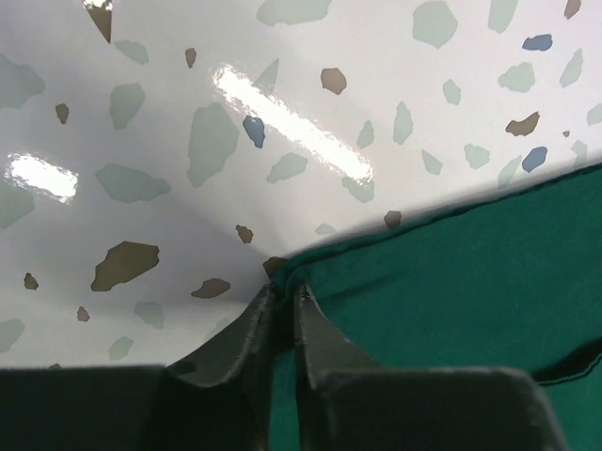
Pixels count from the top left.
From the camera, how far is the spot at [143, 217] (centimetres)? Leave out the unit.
11.8

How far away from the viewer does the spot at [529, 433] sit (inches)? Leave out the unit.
1.2

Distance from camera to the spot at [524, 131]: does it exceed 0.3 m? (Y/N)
N

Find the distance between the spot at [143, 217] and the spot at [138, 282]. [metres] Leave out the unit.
0.025

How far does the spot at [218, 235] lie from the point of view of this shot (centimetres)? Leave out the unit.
13.0

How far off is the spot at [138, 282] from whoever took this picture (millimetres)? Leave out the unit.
127

